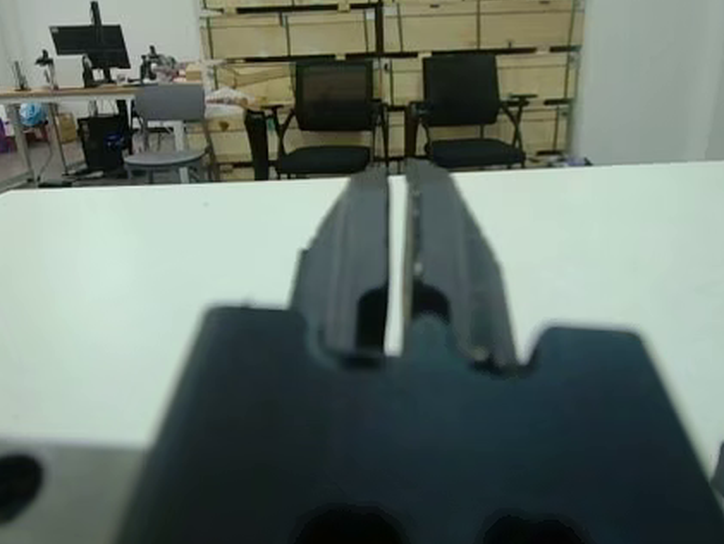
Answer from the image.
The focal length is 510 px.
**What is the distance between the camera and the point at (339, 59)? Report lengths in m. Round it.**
2.85 m

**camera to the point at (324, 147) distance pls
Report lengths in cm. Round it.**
265 cm

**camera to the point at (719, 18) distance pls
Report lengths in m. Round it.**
2.22 m

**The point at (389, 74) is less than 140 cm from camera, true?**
No

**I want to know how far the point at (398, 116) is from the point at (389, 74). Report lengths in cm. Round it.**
25 cm

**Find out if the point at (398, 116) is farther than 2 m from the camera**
Yes

